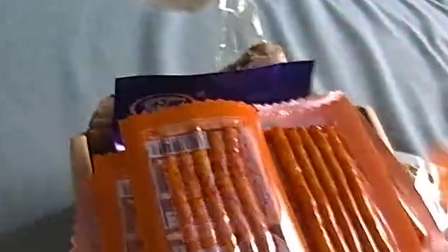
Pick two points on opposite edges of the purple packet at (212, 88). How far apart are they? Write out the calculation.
Real size ≈ 10.3 cm
Edges: (115, 99), (311, 78)
Size in pixels = √((311 − 115)² + (99 − 78)²) = 197 px
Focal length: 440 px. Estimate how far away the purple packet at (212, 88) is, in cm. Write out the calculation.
Depth = focal length × real size ÷ size in pixels = 440 × 10.3 ÷ 197 = 23.0 cm
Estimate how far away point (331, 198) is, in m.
0.19
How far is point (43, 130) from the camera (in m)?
0.29
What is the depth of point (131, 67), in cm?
33.3
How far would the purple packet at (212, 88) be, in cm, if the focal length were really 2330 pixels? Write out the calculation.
Depth = focal length × real size ÷ size in pixels = 2330 × 10.3 ÷ 197 = 121.8 cm
